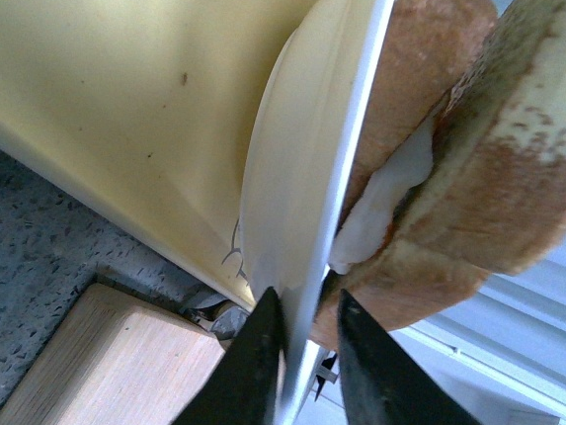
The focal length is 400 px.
How far are you from the plate at (318, 137)? Measure from the fingertips. (in cm) Number only.

4.3

